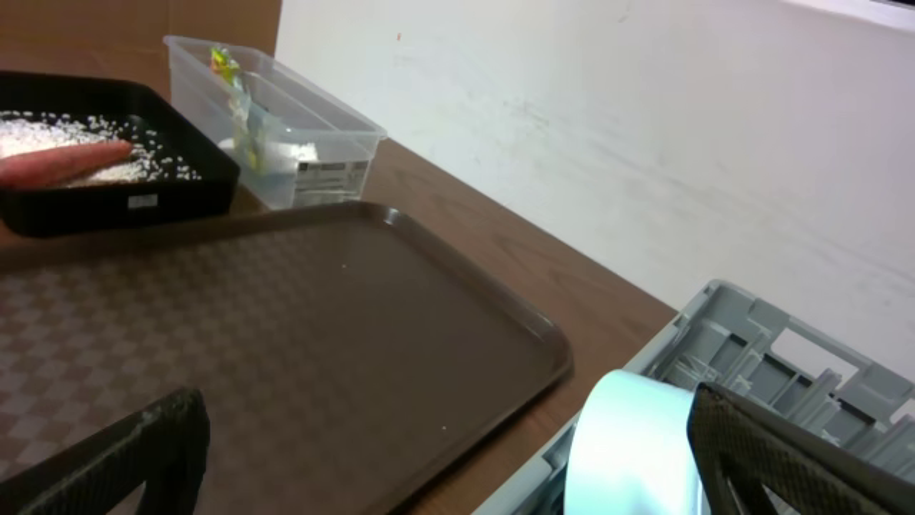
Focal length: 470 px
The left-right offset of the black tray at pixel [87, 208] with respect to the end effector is 29 cm left.
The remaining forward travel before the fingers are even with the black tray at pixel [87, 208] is 27 cm.
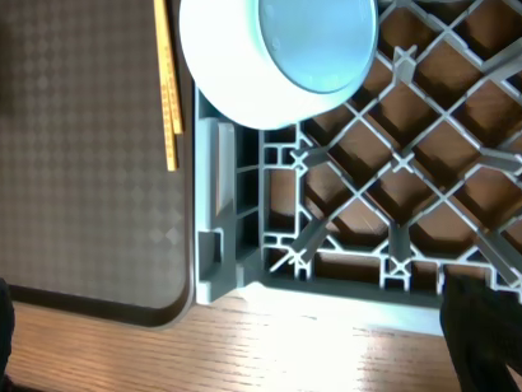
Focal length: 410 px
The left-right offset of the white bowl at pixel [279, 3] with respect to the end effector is 2 cm right.
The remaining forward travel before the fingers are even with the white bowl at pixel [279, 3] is 14 cm.
